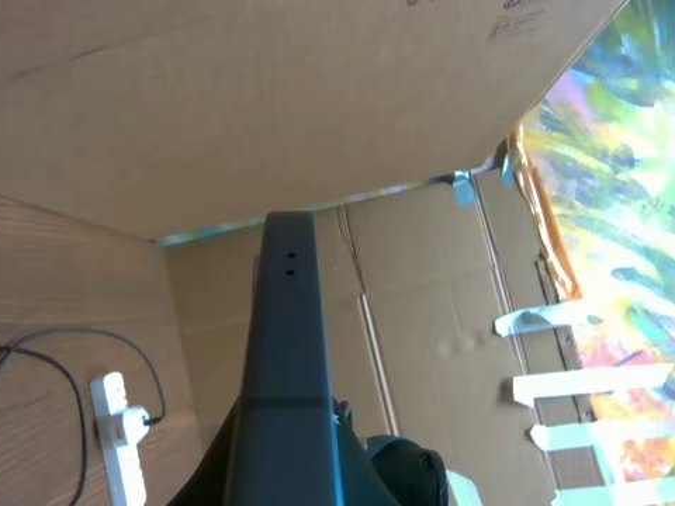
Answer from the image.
Depth to the spot at (544, 241), please.
[A] 52cm [B] 105cm
=> [B]
Depth to the spot at (215, 279), please.
[A] 236cm [B] 108cm
=> [B]
Depth to the spot at (353, 191), please.
[A] 101cm [B] 52cm
=> [A]
